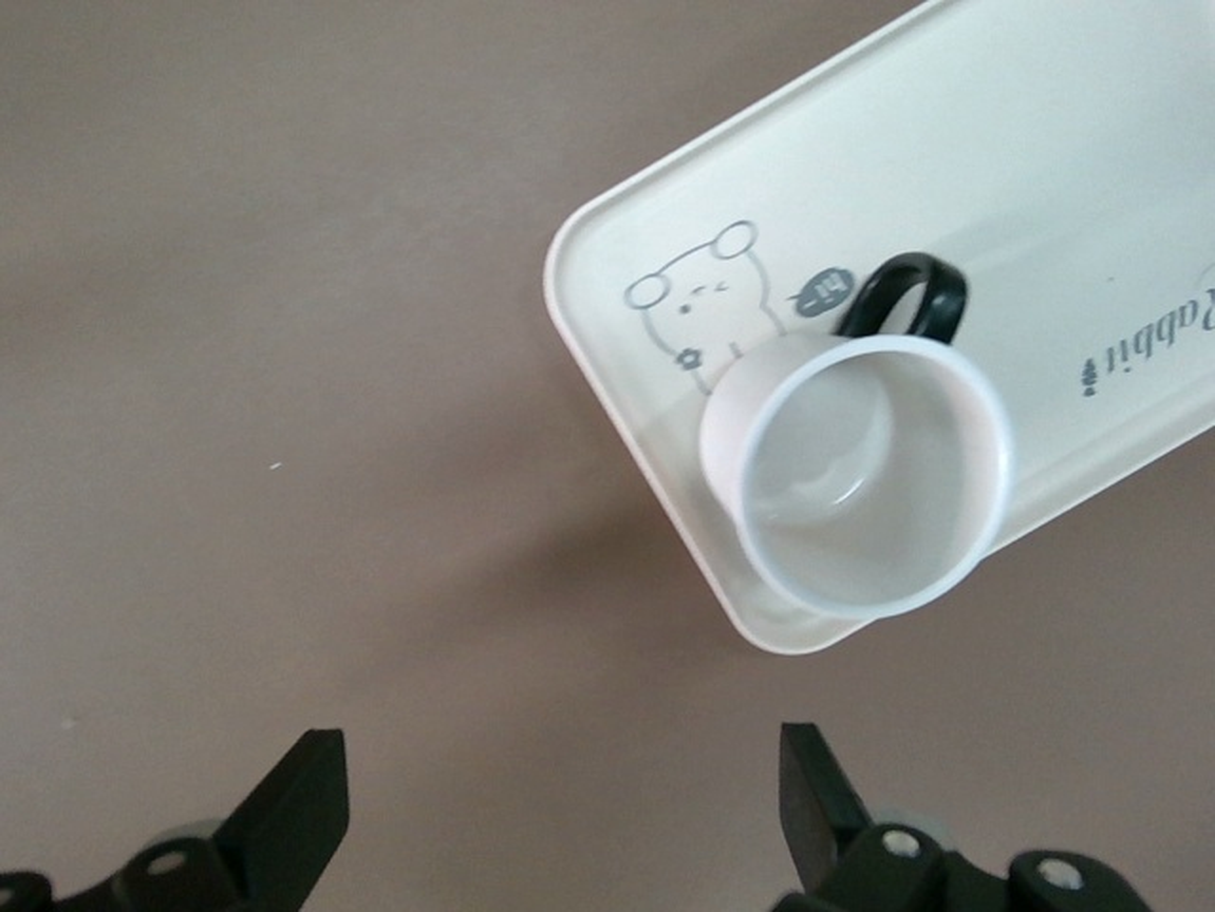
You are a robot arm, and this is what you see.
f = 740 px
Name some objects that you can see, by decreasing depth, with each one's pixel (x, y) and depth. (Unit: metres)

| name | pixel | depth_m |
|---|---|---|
| white mug | [864, 470] | 0.328 |
| white tray | [1058, 154] | 0.304 |

